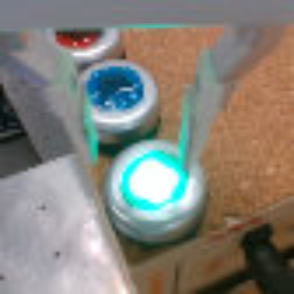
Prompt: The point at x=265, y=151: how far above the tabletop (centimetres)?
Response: 0.0 cm.

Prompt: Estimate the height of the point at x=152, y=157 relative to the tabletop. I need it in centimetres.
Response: 4.0 cm.

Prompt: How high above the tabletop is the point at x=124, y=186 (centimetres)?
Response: 4.0 cm.

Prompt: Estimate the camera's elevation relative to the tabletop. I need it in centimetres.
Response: 24.9 cm.

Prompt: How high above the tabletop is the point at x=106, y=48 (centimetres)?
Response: 3.6 cm.

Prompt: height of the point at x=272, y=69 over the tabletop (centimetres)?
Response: 0.0 cm.

